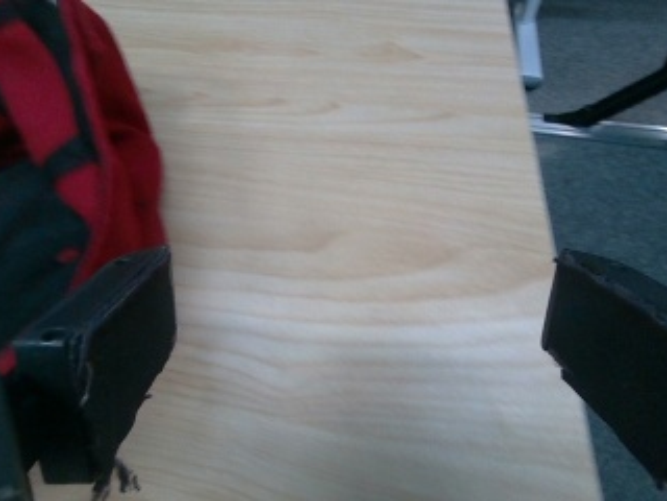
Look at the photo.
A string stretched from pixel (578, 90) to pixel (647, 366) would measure 151 centimeters.
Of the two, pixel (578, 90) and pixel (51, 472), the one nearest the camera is pixel (51, 472).
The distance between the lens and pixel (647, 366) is 7 centimeters.
